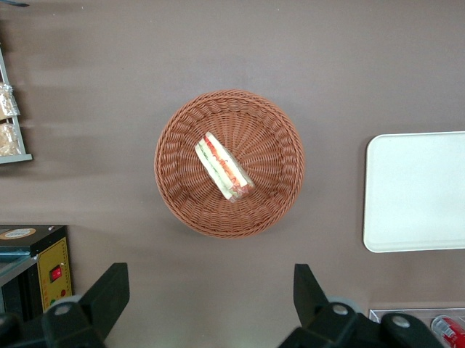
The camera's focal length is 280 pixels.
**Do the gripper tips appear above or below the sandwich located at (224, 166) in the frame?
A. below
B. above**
A

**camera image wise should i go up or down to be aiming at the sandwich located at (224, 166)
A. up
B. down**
A

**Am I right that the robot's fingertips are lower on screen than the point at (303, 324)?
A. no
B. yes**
A

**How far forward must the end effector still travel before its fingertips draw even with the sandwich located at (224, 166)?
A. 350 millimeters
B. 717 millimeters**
A

